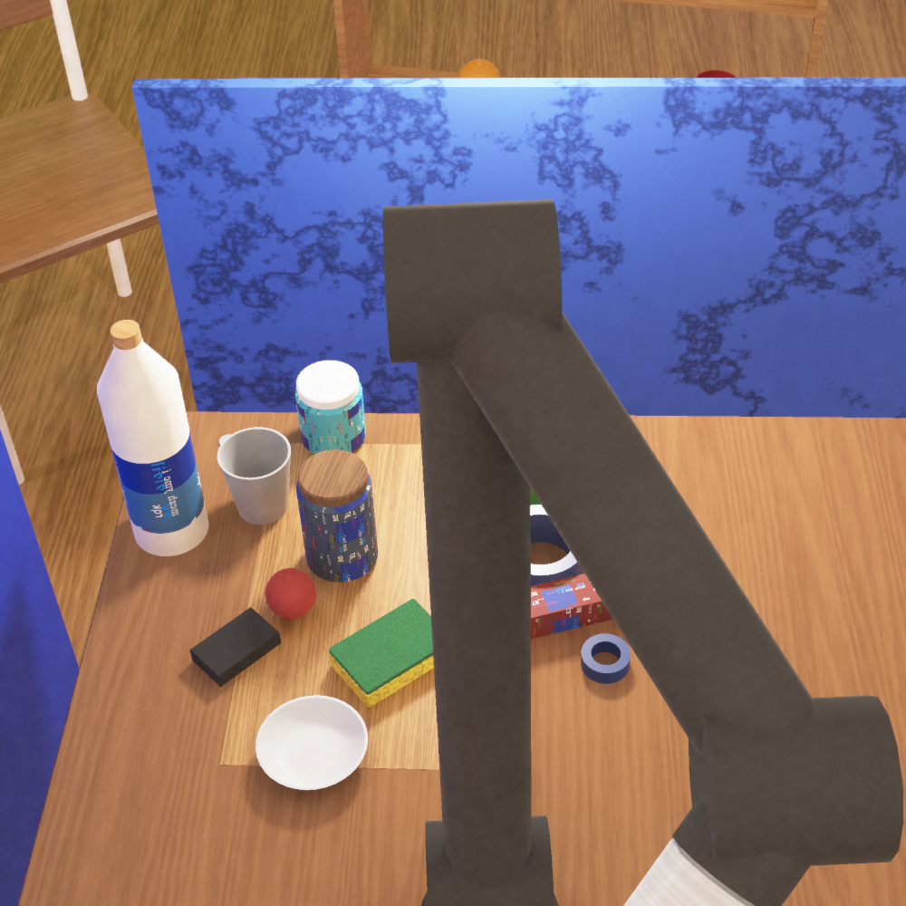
viewer distance to the box located at x=236, y=646: 169 centimeters.
the bottle grasp width: 9 centimeters.
